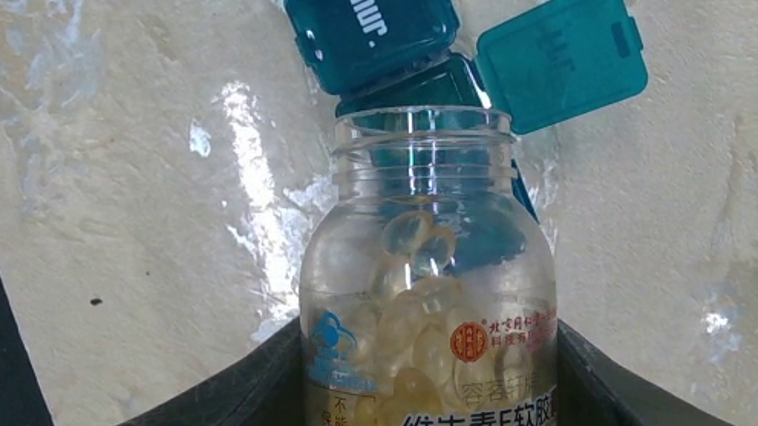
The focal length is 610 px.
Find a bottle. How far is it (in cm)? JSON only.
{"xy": [429, 282], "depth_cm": 9.9}
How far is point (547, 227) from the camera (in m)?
0.192
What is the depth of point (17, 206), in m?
0.181
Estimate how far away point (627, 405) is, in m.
0.088
